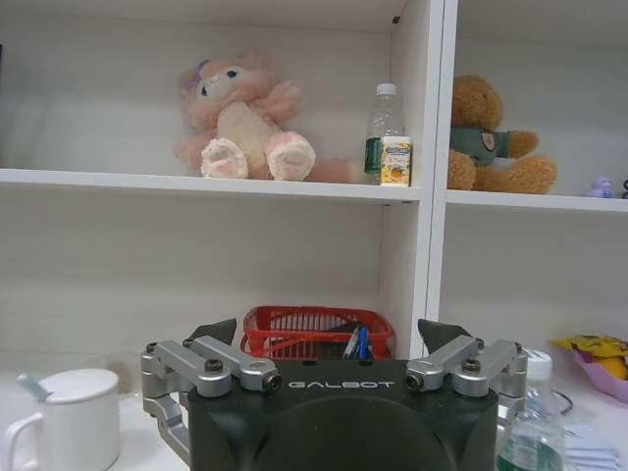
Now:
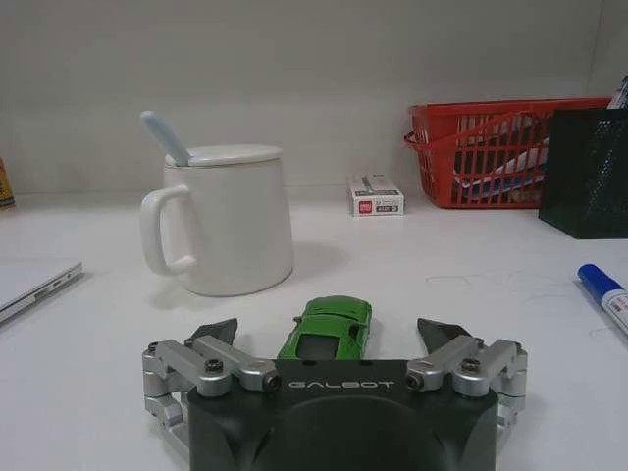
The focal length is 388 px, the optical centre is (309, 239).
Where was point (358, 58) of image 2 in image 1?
[222, 267]
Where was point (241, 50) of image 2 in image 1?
[136, 253]
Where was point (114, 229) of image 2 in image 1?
out of view
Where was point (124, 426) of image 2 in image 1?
out of view
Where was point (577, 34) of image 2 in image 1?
[366, 266]
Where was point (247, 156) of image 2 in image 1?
[85, 396]
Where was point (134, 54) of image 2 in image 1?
[50, 247]
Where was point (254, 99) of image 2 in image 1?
[142, 288]
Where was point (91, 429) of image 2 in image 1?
out of view
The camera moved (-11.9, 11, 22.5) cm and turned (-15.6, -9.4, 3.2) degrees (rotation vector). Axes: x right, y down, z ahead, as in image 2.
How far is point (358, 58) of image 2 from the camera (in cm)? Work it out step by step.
Match in image 1: (222, 267)
Lens distortion: small
Corrected for the turn = (222, 267) rotated by (15.6, 9.4, -3.2) degrees = (285, 164)
Shift in y = 164 - 58 = 106 px
Pixels from centre = 164 - 239 = -75 px
Depth = (focal length * move down - pixels from centre * move ahead) / shift = (388 * 11 - (-75) * 22.5) / 106 = (4268 - (-1687.5)) / 106 = 5955.5 / 106 = 56.2 cm
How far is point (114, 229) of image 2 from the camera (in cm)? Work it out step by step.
Match in image 1: out of view, so can't triangulate
Estimated depth ≈ 45.3 cm
